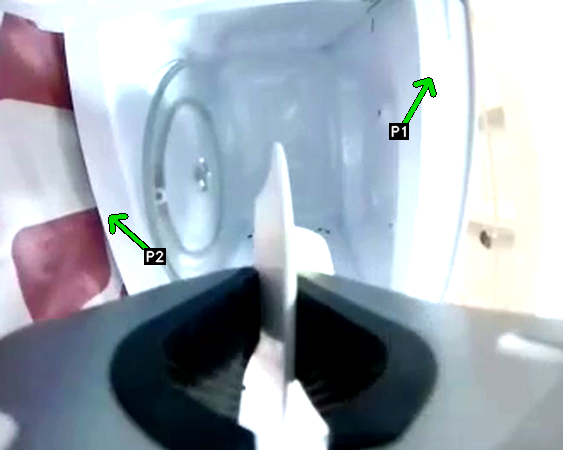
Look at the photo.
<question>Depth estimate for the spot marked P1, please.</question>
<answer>I'd say 4.6 inches.</answer>
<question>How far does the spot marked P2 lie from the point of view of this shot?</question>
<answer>It's 6.5 inches away.</answer>
